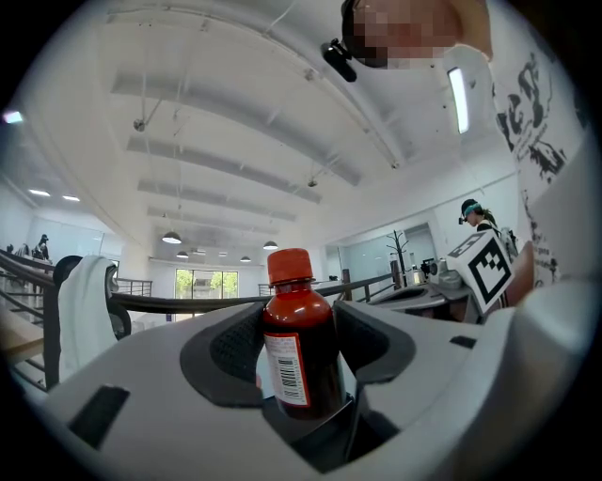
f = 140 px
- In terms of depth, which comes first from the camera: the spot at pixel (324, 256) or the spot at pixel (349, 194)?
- the spot at pixel (349, 194)
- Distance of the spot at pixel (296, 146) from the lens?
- 8.3 ft
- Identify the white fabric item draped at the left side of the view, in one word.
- Towel
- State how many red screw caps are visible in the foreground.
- One red cap
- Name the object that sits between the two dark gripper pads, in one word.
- Bottle
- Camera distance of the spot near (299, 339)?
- 0.3 ft
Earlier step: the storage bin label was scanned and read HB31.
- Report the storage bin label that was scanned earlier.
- The storage bin label scanned earlier was HB31.
